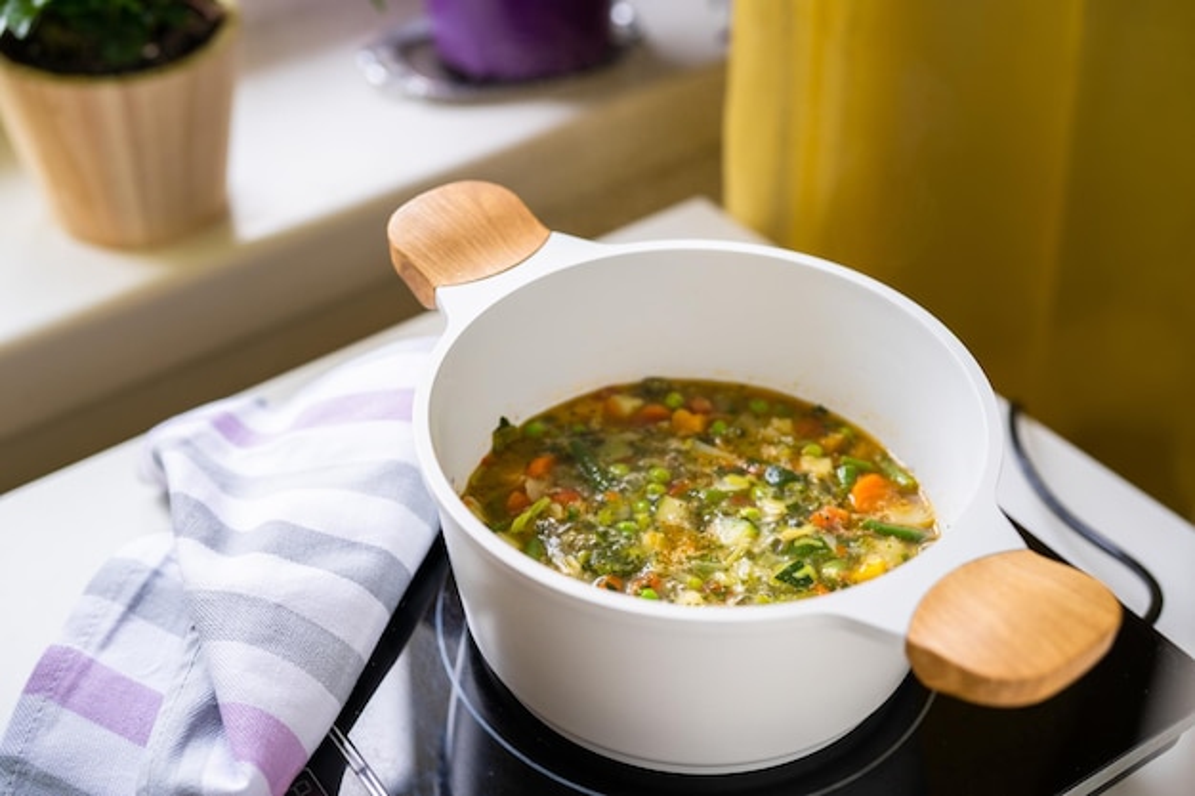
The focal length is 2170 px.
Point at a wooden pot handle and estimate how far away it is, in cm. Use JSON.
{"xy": [1010, 628], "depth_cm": 78.4}
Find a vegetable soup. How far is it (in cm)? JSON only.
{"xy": [699, 493], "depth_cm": 97.2}
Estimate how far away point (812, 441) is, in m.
1.010
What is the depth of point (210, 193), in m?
1.320
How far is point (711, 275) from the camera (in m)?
1.003
